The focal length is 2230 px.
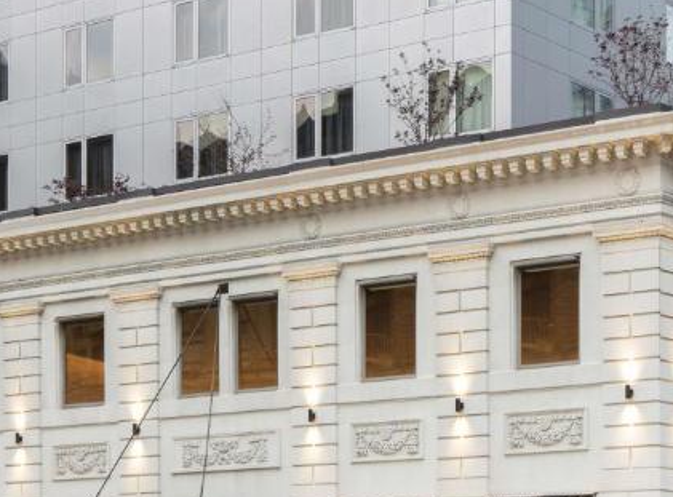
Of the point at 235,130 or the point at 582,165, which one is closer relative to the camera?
the point at 582,165

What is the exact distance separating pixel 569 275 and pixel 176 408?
10157 millimetres

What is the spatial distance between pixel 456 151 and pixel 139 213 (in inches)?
342

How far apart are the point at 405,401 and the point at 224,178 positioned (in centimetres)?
729

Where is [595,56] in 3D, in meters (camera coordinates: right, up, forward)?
(6.99, 5.18, 60.03)

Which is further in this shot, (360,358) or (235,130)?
(235,130)

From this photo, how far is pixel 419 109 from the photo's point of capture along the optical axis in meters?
57.6

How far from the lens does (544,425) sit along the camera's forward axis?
42.2 m

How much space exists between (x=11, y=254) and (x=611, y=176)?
52.6 ft

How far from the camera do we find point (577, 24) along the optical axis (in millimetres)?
59344

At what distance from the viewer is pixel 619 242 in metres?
41.4

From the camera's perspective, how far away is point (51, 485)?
50.4 metres

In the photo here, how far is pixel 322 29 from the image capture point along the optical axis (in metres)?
60.8

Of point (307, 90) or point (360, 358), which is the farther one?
point (307, 90)

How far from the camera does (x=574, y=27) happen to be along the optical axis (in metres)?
59.2

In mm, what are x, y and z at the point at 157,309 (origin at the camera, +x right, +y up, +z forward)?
(-3891, -1316, 48633)

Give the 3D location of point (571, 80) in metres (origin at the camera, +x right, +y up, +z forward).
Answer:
(6.24, 4.46, 59.10)

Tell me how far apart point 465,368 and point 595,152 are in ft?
16.6

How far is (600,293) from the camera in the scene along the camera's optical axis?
137 feet

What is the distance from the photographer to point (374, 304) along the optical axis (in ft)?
149

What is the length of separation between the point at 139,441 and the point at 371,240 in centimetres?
758
